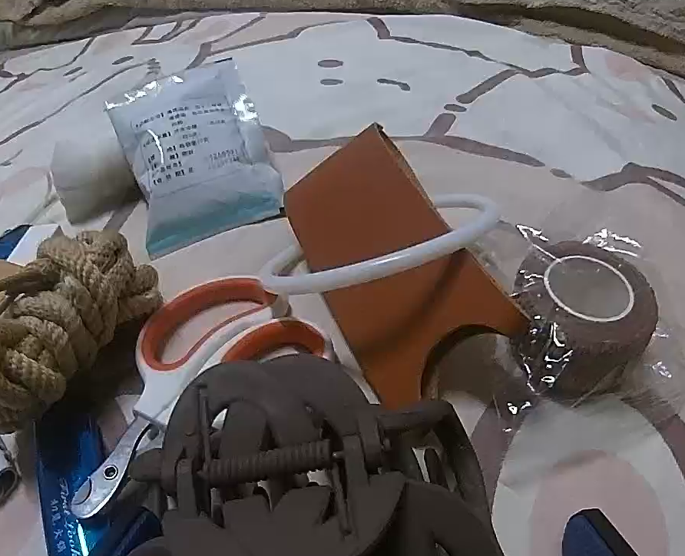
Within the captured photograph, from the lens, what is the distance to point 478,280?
0.384 ft

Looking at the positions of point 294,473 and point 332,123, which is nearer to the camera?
point 294,473

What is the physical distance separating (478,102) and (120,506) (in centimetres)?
28.9

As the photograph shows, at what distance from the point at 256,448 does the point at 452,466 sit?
0.048 metres

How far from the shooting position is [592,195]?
0.202 metres

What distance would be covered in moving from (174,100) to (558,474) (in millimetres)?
217

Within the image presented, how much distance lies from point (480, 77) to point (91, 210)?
272 millimetres

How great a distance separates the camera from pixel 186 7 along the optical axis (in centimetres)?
58.6

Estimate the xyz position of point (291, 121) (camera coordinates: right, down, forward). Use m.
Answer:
(-0.030, -0.094, 0.271)

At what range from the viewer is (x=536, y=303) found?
0.118 metres

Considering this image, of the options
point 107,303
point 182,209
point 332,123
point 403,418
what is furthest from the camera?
point 332,123

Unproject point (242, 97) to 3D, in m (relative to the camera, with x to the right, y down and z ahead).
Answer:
(-0.048, -0.089, 0.217)

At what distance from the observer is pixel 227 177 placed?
0.198 meters

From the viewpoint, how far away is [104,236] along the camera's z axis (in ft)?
0.458

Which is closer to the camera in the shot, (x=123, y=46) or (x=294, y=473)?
(x=294, y=473)

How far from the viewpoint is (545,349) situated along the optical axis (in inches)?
4.42

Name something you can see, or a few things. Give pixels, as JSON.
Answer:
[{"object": "knotted tan rope", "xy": [53, 325]}]

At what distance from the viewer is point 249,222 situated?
20.0cm
